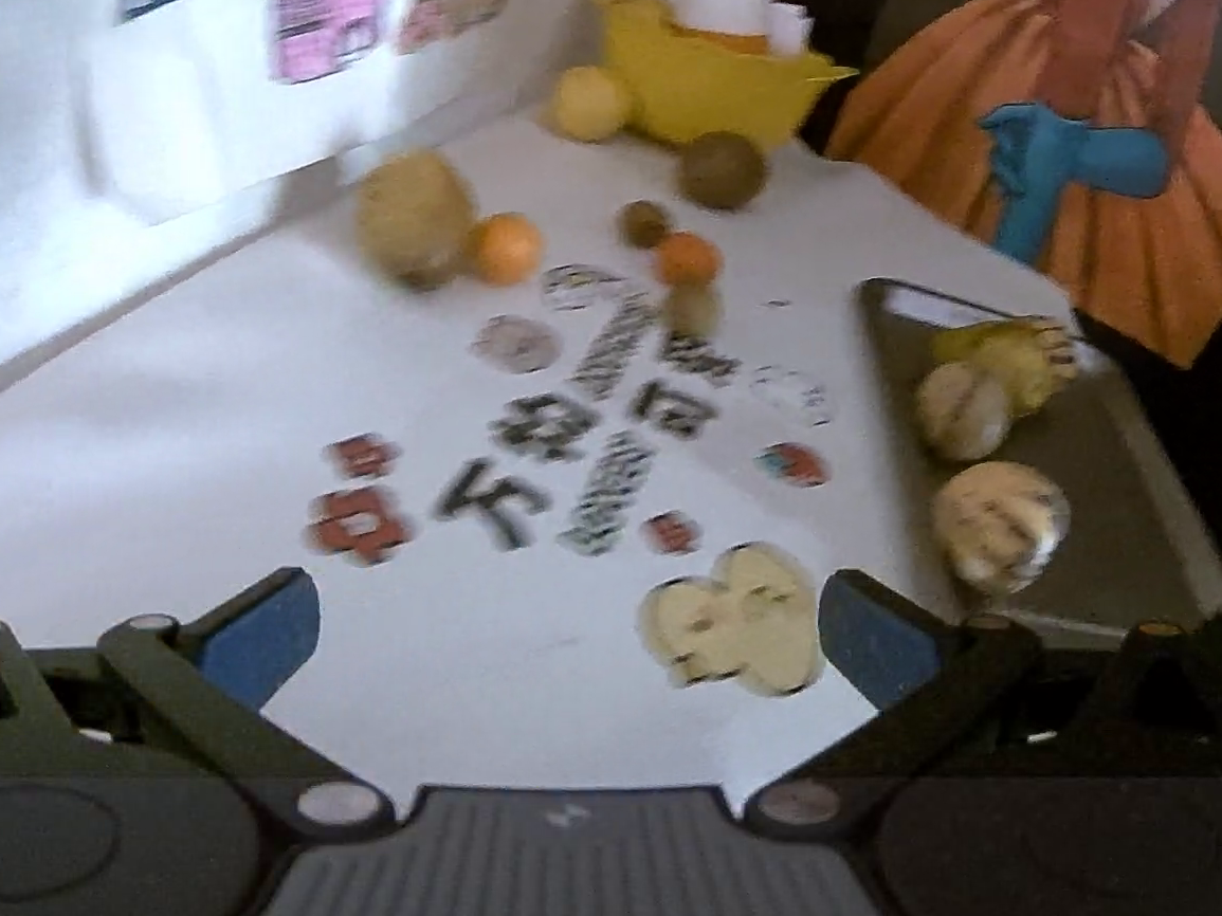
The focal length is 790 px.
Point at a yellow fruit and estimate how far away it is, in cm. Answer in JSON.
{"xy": [588, 103], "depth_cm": 53.3}
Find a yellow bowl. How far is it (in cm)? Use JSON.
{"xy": [710, 76], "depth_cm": 52.1}
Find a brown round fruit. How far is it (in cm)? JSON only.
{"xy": [723, 168], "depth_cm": 49.7}
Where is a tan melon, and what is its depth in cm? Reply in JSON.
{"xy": [413, 219], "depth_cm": 32.2}
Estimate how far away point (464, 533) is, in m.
0.243
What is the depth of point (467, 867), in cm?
5.1
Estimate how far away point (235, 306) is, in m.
0.299
